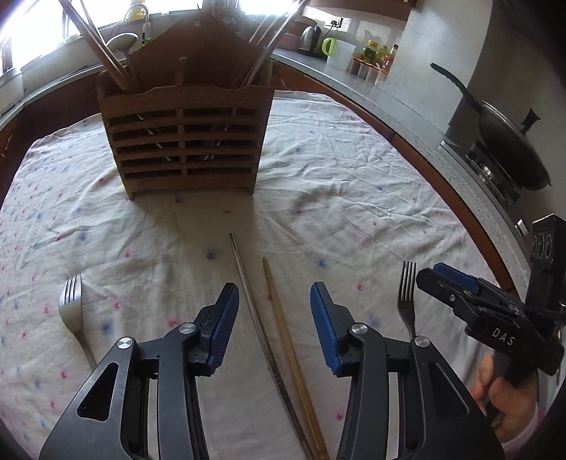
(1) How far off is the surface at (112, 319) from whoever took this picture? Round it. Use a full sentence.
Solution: In camera coordinates, the surface at (112, 319) has a depth of 13 cm.
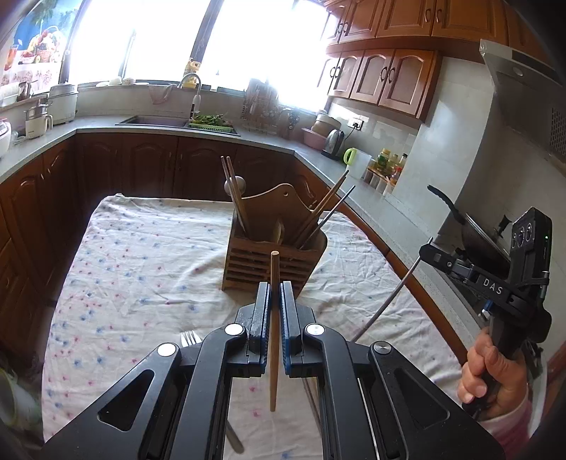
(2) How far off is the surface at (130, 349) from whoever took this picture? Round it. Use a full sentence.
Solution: In camera coordinates, the surface at (130, 349) has a depth of 22 cm.
